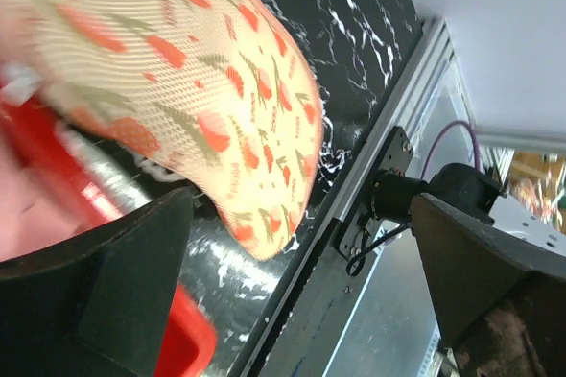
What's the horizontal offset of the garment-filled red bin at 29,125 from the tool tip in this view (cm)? 12.0 centimeters left, approximately.
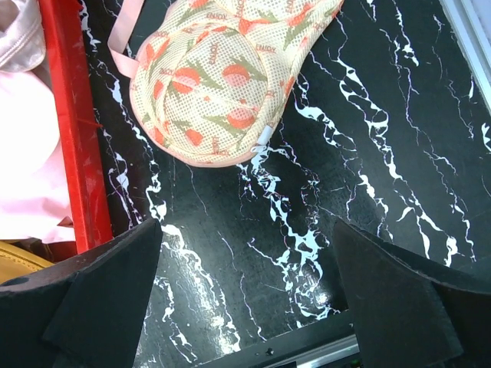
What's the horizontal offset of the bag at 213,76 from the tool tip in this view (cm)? 3.3 centimeters left, approximately.
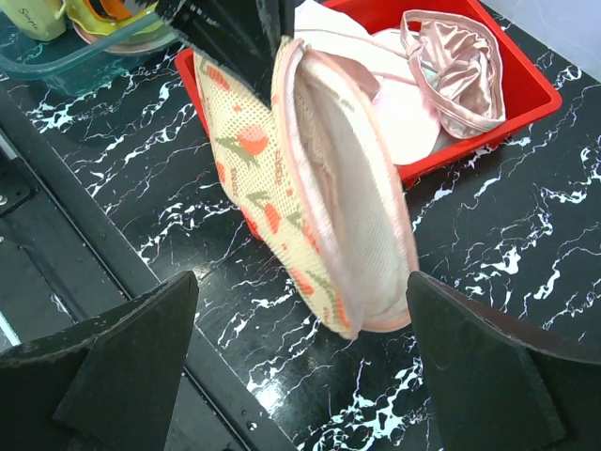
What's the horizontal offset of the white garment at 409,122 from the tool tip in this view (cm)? 13.5 centimeters right, approximately.
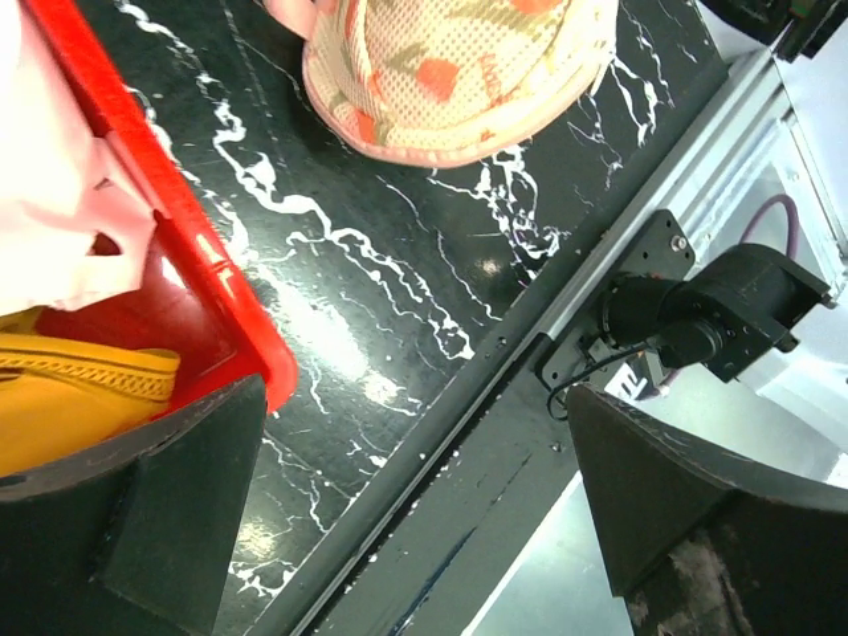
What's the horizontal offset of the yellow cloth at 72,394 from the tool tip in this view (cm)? 17.1 centimeters left, approximately.
